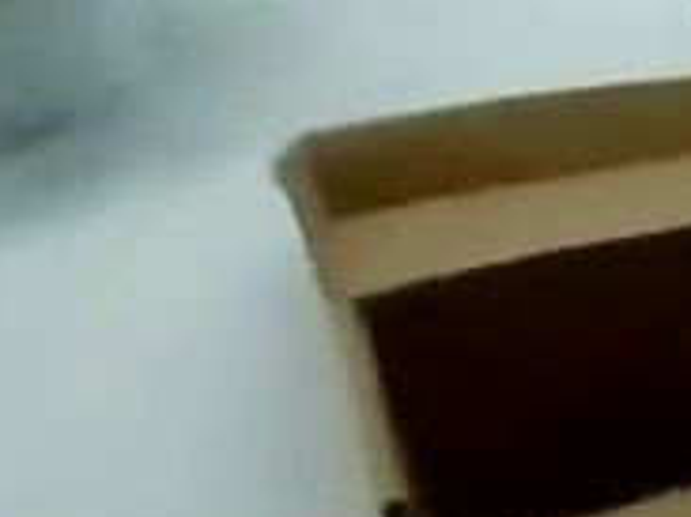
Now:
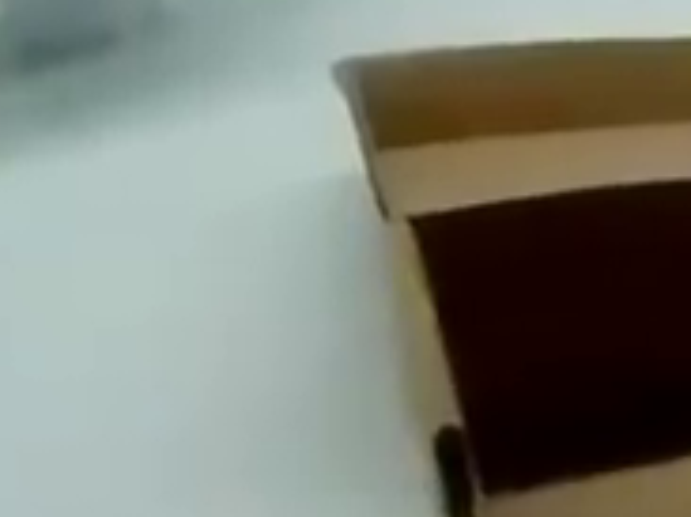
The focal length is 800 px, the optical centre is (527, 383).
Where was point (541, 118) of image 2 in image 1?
[488, 175]
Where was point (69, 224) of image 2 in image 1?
[43, 309]
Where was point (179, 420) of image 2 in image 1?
[158, 496]
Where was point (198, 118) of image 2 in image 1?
[160, 196]
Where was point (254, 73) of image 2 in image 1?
[212, 147]
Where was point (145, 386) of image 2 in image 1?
[124, 465]
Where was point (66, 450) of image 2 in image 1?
out of view
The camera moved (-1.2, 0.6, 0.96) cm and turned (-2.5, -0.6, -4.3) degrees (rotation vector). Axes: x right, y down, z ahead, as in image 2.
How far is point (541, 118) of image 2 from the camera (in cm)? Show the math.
Match in image 1: (488, 175)
Lens distortion: too large to triangulate
Depth: about 33.0 cm
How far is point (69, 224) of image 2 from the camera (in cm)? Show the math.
Match in image 1: (43, 309)
Lens distortion: too large to triangulate
Depth: about 31.6 cm
